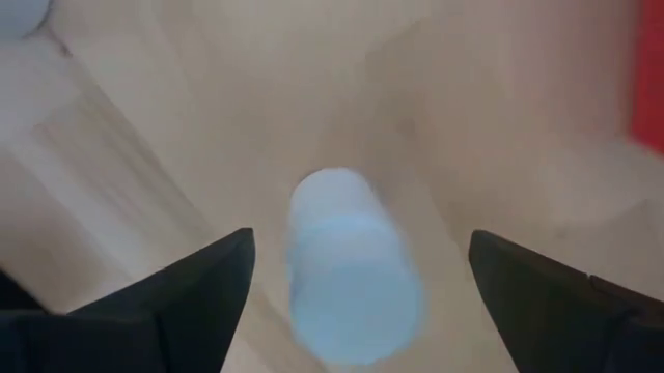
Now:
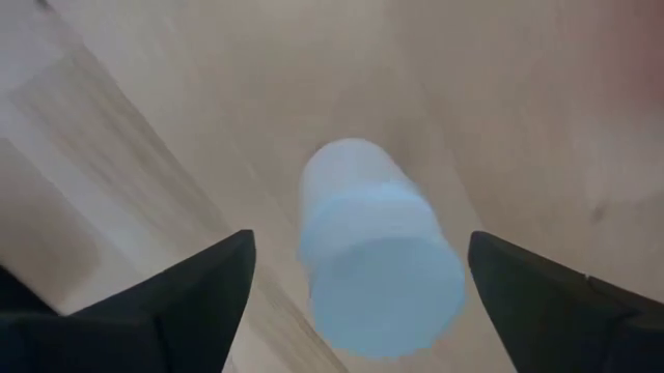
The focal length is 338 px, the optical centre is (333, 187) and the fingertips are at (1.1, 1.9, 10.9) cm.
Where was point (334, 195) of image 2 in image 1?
[320, 221]
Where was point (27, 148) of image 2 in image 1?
[40, 173]
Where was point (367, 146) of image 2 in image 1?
[351, 178]
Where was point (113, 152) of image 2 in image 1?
[117, 176]
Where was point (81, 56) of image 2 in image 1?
[95, 95]
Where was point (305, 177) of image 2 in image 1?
[292, 200]
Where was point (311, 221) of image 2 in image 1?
[298, 241]
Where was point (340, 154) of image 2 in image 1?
[327, 184]
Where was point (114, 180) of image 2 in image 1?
[116, 199]
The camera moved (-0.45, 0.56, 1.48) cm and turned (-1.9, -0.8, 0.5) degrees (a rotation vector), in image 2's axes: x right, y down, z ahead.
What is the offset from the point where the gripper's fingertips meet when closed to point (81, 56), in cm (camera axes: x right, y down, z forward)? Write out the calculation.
Same point in image 1: (95, 95)
Lens distortion: small
With the camera's turn undone = (95, 95) rotated by (1.9, 0.8, -0.5) degrees = (99, 86)
Shift in y = 86 - 56 = 30 px
Pixels from centre = 86 - 187 = -101 px
Depth = (focal length * move down - pixels from centre * move ahead) / shift = (338 * 0.56 - (-101) * 1.48) / 30 = (189.28 - (-149.48)) / 30 = 338.76 / 30 = 11.3 cm
Right of the camera = (x - centre x) * depth / focal length = (81 - 333) * 11.3 / 338 = -8.4 cm
Down from the camera = (y - centre y) * depth / focal length = (56 - 187) * 11.3 / 338 = -4.4 cm
From the fingertips = (right, down, depth) - fingertips = (-8.4, -4.4, 11.3) - (1.1, 1.9, 10.9) = (-9.5, -6.3, 0.4) cm
Would the fingertips close on that exact spot? no
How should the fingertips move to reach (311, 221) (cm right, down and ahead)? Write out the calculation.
Same point in image 1: (298, 241)
Lens distortion: small
With the camera's turn undone = (298, 241) rotated by (1.9, 0.8, -0.5) degrees = (303, 230)
Shift in y = 230 - 221 = 9 px, too small to triangulate
Estimated depth ~ 9.0 cm
Right of the camera = (x - centre x) * depth / focal length = (311 - 333) * 9.0 / 338 = -0.6 cm
Down from the camera = (y - centre y) * depth / focal length = (221 - 187) * 9.0 / 338 = 0.9 cm
From the fingertips = (right, down, depth) - fingertips = (-0.6, 0.9, 9.0) - (1.1, 1.9, 10.9) = (-1.7, -1.0, -1.9) cm
Would the fingertips close on that exact spot? maybe
